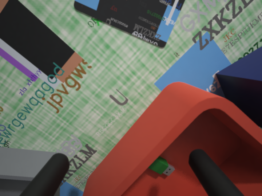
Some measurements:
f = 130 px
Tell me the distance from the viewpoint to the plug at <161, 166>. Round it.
I'd estimate 15 cm.

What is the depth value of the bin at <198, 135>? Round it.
It's roughly 15 cm from the lens.

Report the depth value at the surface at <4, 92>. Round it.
Roughly 13 cm from the viewpoint.

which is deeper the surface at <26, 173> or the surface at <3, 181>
The surface at <3, 181> is further.

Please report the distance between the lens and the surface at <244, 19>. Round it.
It's 12 cm away.

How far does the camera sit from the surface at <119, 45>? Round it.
It's roughly 12 cm from the lens.

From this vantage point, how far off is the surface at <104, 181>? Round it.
I'd say 12 cm.

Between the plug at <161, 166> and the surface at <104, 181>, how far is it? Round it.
approx 7 cm

